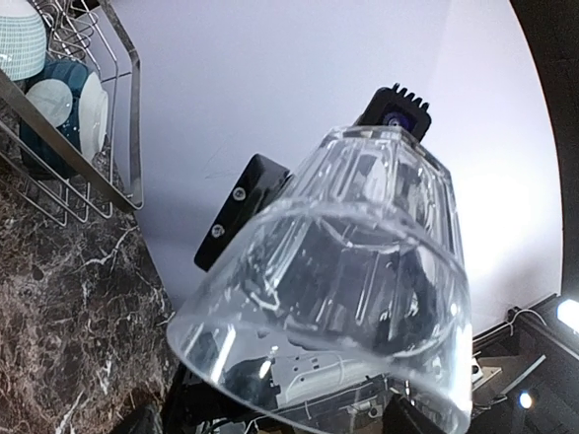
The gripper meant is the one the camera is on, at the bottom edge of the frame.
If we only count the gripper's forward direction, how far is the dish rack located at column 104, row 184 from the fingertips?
0.187 metres
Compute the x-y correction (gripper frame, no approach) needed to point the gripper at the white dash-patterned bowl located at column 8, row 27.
Left: 0.174 metres, then up: 0.155 metres
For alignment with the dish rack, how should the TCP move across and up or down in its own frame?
Left: 0.136 metres, then up: 0.023 metres
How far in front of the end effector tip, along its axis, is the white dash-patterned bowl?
0.128 metres
